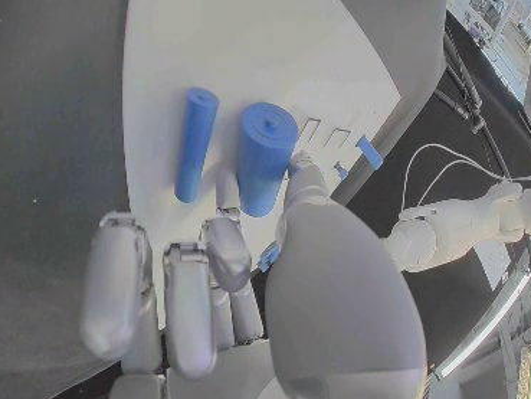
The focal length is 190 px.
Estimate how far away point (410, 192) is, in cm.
62.8
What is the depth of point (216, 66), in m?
0.074
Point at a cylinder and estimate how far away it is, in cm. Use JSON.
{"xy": [202, 105], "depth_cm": 7.0}
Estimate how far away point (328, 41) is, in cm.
9.8
